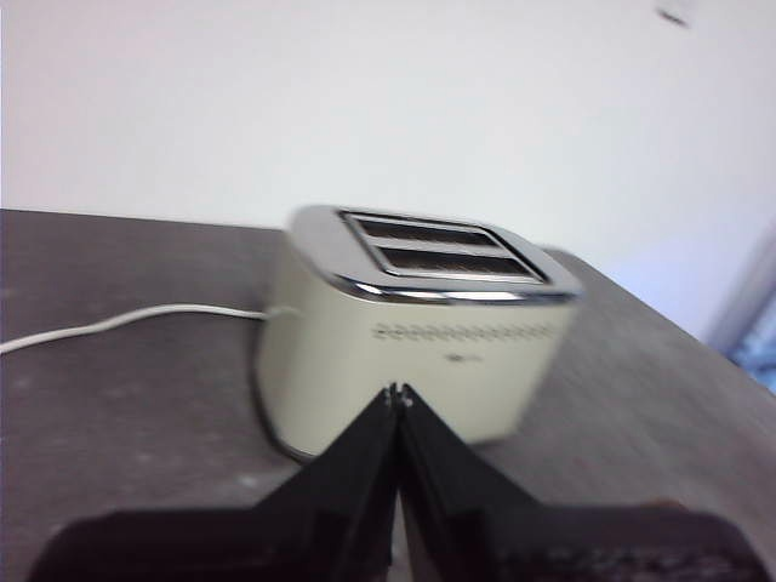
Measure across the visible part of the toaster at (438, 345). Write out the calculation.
Physical size ≈ 25.0 cm
Edge pixels: (265, 324), (551, 360)
Size in the image = sqrt((551 - 265)^2 + (360 - 324)^2) = 288 px
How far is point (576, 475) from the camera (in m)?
0.54
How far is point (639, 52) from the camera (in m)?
0.95
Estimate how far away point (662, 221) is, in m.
1.22
